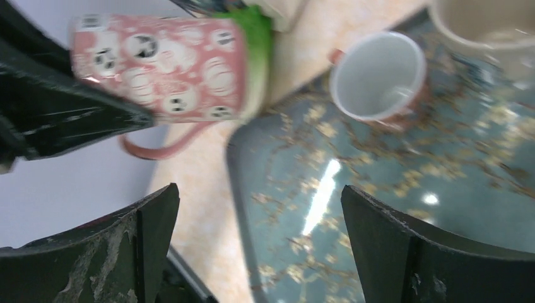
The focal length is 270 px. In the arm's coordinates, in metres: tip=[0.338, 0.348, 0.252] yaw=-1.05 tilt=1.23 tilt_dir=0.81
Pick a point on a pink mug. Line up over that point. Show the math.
Pink mug: at (166, 62)
Where the gripper would land: (383, 209)
Error right in the picture ≈ -0.066 m
Error up in the picture ≈ 0.093 m
Picture right, in the arm's axes = (cos(yaw), sin(yaw)) = (cos(-1.05), sin(-1.05)) = (0.498, -0.867)
Picture up, in the arm's axes = (-sin(yaw), cos(yaw)) = (0.867, 0.498)
Move = error right × picture right + error up × picture up = -0.066 × (0.498, -0.867) + 0.093 × (0.867, 0.498) = (0.048, 0.104) m
Goal = tip + move = (0.338, 0.348) + (0.048, 0.104) = (0.386, 0.452) m
Distance to move = √(0.048² + 0.104²) = 0.115 m
Lined up before moving (within 0.02 m)? 0.115 ≥ 0.02, so no
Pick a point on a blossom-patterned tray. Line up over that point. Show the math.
Blossom-patterned tray: at (448, 172)
Where the gripper would land: (383, 209)
Error right in the picture ≈ 0.071 m
Error up in the picture ≈ 0.035 m
Picture right, in the arm's axes = (cos(yaw), sin(yaw)) = (cos(-1.05), sin(-1.05)) = (0.498, -0.867)
Picture up, in the arm's axes = (-sin(yaw), cos(yaw)) = (0.867, 0.498)
Move = error right × picture right + error up × picture up = 0.071 × (0.498, -0.867) + 0.035 × (0.867, 0.498) = (0.066, -0.044) m
Goal = tip + move = (0.338, 0.348) + (0.066, -0.044) = (0.404, 0.304) m
Distance to move = √(0.066² + (-0.044)²) = 0.079 m
Lined up before moving (within 0.02 m)? 0.079 ≥ 0.02, so no
